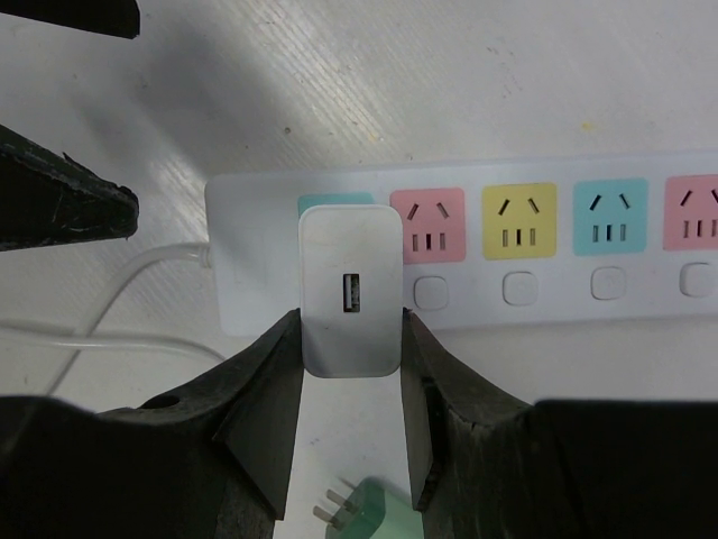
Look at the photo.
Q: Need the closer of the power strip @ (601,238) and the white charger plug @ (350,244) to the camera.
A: white charger plug
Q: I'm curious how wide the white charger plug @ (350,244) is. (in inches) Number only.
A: 1.2
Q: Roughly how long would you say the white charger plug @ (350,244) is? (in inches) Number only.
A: 2.1
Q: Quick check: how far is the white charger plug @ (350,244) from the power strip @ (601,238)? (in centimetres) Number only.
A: 13.4
